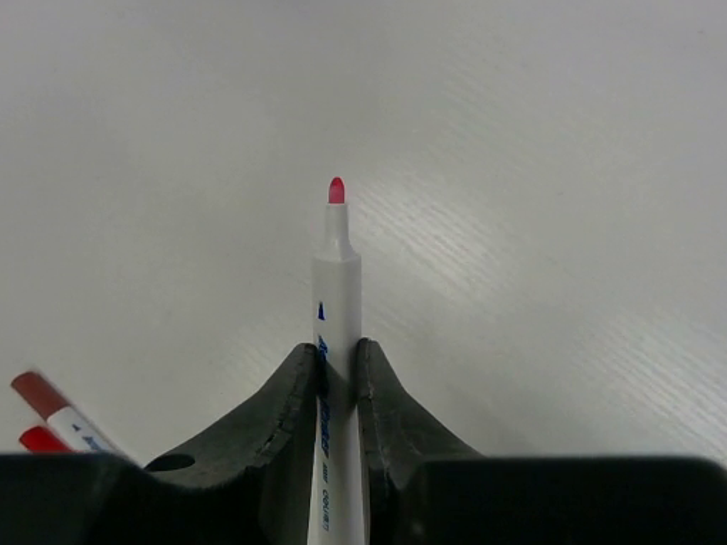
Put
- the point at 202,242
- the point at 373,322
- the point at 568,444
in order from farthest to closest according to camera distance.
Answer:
the point at 202,242
the point at 373,322
the point at 568,444

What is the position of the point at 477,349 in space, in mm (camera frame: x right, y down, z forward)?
(46, 31, 229)

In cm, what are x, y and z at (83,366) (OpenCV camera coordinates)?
(-13.8, 4.6, 27.3)

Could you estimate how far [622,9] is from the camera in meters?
0.23

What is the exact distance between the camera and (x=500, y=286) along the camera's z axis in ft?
0.75

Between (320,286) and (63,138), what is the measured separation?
0.720 feet

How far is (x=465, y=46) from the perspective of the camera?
24.6 cm

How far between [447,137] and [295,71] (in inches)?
3.16

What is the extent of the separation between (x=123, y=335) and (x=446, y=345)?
155mm

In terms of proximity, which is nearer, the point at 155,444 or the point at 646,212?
the point at 646,212

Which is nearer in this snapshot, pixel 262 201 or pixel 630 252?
pixel 630 252

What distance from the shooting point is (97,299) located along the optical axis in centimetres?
27.5

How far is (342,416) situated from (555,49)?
0.18 metres

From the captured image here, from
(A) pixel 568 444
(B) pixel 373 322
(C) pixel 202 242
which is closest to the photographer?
(A) pixel 568 444

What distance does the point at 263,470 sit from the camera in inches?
2.69

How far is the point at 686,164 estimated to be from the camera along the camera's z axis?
0.22 metres

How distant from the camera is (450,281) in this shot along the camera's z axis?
0.23m

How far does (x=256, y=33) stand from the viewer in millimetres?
273

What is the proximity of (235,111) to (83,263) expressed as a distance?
0.11 m

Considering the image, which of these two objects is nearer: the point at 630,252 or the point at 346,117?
the point at 630,252

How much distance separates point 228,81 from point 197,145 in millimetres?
35

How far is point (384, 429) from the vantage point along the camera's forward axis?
0.288 feet

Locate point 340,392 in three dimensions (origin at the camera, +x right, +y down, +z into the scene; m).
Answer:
(-0.006, 0.029, 0.138)
